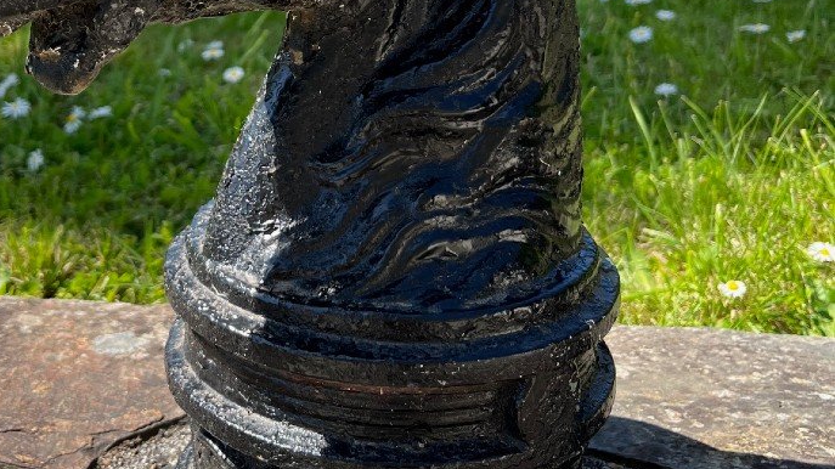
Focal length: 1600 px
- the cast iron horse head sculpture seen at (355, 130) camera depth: 42.6 centimetres.
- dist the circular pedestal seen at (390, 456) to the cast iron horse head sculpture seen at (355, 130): 8.6 centimetres.
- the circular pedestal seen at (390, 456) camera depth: 42.0 centimetres.
